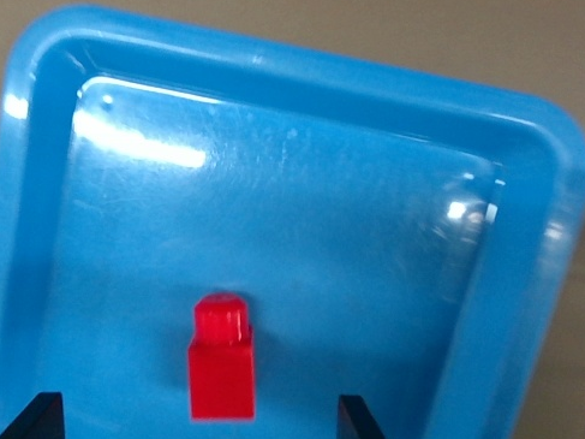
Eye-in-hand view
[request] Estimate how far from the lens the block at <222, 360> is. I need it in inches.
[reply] about 8.7 inches
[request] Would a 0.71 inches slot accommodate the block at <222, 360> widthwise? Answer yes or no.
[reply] no
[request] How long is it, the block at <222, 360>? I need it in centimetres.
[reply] about 6.2 centimetres
